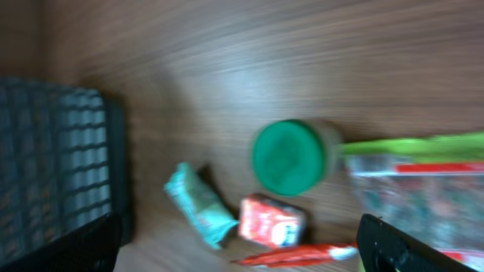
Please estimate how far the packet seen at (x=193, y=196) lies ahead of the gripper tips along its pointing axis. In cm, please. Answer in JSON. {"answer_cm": 20.1}
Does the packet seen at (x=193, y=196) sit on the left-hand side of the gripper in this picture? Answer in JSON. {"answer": true}
